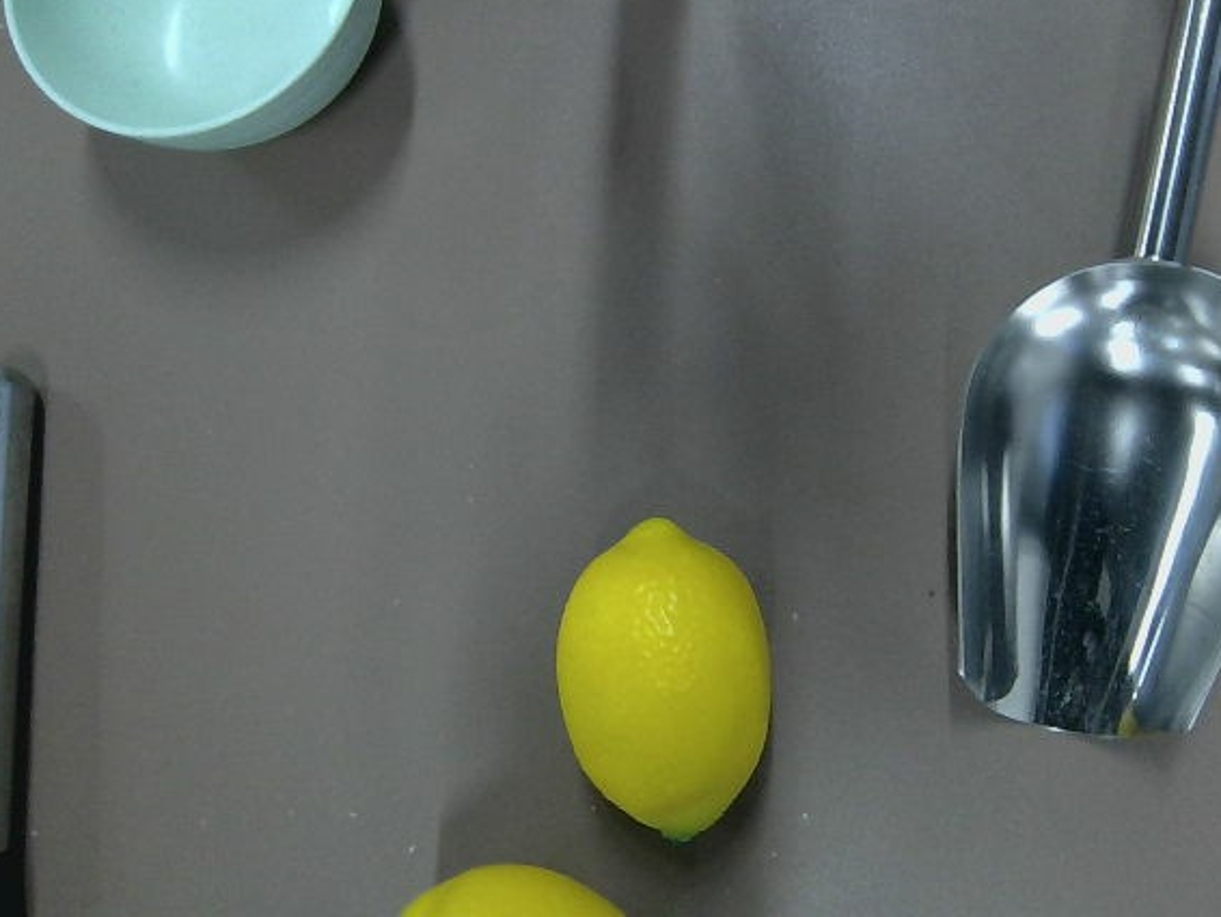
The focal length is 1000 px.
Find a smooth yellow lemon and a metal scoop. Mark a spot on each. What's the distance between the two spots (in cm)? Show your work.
Smooth yellow lemon: at (665, 678), depth ≈ 27.6 cm
Metal scoop: at (1135, 430), depth ≈ 30.4 cm
Offset across the image ≈ 15.8 cm
Depth offset = 30.4 - 27.6 = 2.8 cm
Distance = √(offset across the image² + depth offset²) = √(15.8² + 2.8²) = 16.0 cm
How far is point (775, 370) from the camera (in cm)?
35.0
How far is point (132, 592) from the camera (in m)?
0.37
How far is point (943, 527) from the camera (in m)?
0.34
